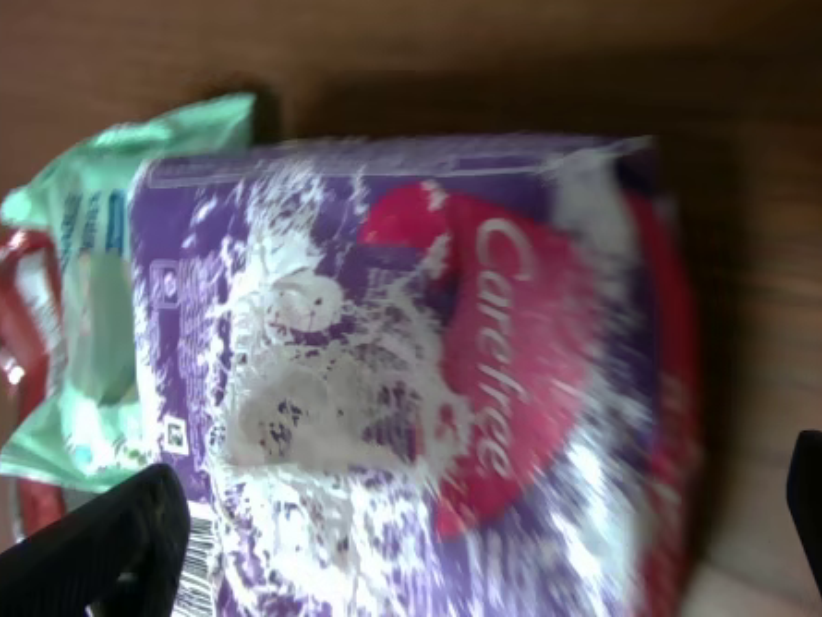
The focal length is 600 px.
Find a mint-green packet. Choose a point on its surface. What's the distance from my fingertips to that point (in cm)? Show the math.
Where the fingertips would meet: pixel (468, 502), depth: about 9.5 cm
Mint-green packet: pixel (74, 447), depth: about 17.4 cm
Forward = object depth - fingertip depth = 17.4 - 9.5 = 7.9 cm
Right of the fingertips: about -11.5 cm
Down from the fingertips: about 1.4 cm
Straight-line distance = sqrt(forward^2 + right^2 + down^2) = sqrt(7.9^2 + (-11.5)^2 + 1.4^2) = 14.0 cm
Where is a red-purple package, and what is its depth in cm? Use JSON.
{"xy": [414, 342], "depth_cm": 9.8}
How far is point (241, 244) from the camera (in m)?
0.116
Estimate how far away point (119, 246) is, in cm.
16.1
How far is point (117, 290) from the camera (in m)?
0.163
